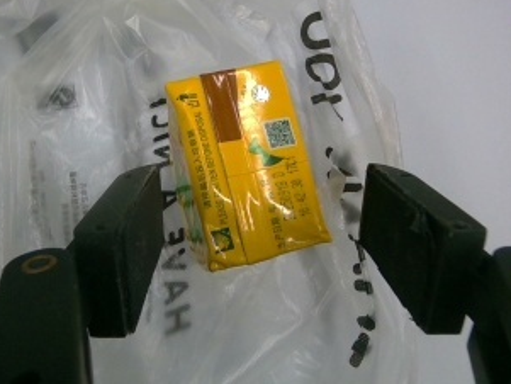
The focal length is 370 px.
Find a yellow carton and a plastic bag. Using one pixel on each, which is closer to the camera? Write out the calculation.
Yellow carton: pixel (241, 167), depth ≈ 11.6 cm
Plastic bag: pixel (21, 118), depth ≈ 20.4 cm
Compare the depths: 11.6 < 20.4
Answer: yellow carton
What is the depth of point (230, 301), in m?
0.209
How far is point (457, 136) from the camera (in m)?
0.260
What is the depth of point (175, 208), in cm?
21.5
